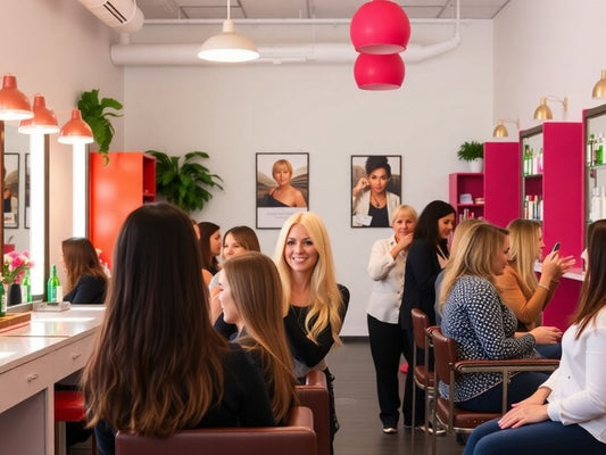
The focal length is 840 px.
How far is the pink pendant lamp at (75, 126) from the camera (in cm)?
606.8
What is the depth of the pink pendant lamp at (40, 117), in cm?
541.0
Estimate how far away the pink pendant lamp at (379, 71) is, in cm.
466.0
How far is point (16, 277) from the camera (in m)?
5.45
